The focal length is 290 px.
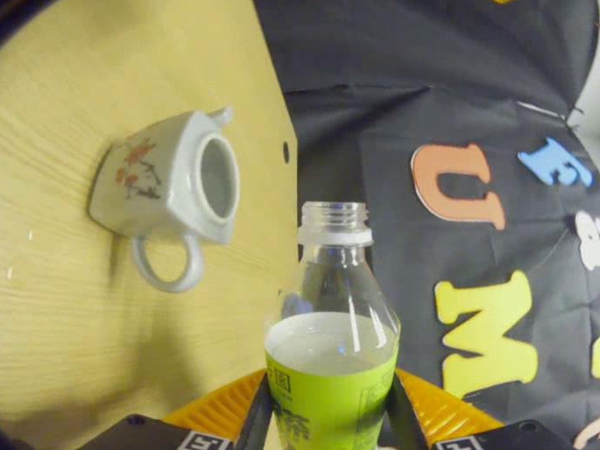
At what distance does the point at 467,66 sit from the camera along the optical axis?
81.8cm

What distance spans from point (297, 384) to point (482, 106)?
1.362 m

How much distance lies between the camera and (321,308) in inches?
4.20

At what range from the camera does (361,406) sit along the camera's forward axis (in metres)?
0.093

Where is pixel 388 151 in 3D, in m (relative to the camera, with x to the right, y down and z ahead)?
(0.279, -0.276, 0.853)

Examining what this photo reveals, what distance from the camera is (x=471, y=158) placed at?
2.714ft

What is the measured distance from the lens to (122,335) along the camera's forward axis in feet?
0.445

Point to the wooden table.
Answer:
(37, 321)

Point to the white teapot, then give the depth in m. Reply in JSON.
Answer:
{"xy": [168, 190], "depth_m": 0.116}

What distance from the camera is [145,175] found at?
0.122 meters

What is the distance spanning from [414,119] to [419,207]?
1.427 feet

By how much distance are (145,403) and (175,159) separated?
0.169 m

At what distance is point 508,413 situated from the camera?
0.419 meters

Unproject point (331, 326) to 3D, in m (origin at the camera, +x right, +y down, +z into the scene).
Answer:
(0.012, 0.045, 0.102)

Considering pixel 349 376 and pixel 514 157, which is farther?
pixel 514 157

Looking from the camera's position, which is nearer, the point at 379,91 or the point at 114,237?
the point at 114,237

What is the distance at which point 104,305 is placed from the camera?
13.0cm

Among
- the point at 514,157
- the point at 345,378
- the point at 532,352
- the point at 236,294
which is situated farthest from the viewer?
the point at 514,157

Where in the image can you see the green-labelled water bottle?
(332,339)

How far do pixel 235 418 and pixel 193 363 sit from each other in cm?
14.5
